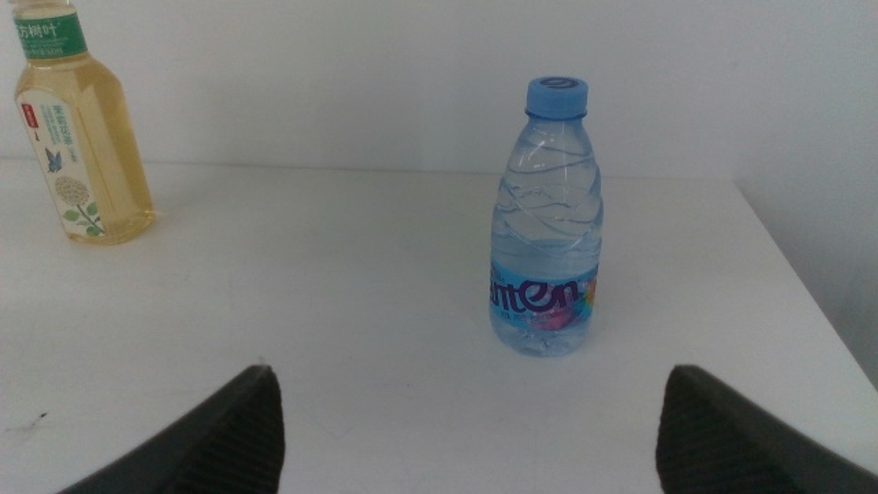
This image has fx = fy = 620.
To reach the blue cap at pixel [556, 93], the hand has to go right.
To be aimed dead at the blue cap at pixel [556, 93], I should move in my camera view up.
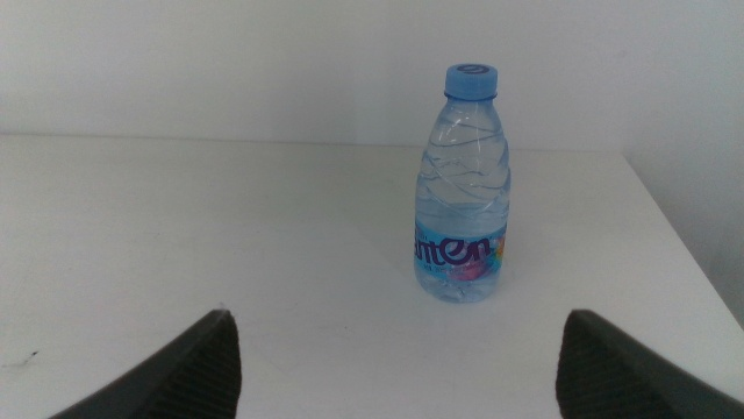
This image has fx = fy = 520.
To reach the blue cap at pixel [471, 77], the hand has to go right.
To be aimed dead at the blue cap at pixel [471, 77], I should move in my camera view up.
